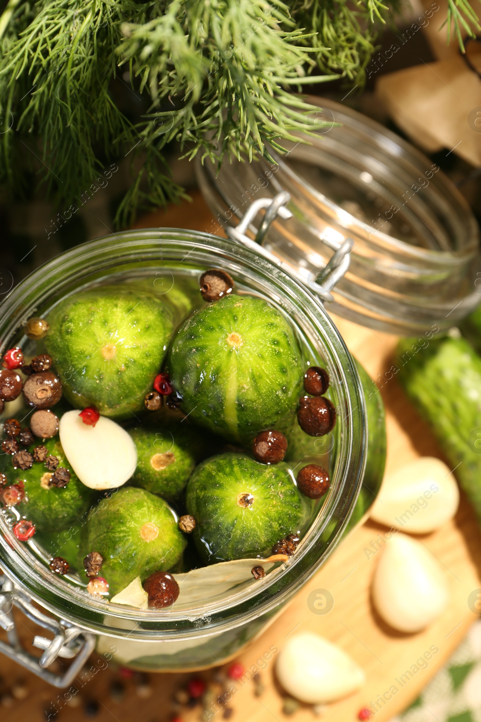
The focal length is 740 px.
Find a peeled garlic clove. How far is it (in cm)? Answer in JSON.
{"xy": [409, 585], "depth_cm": 19.3}
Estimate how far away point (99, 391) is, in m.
0.142
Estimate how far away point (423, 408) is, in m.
0.203
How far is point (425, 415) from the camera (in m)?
0.204
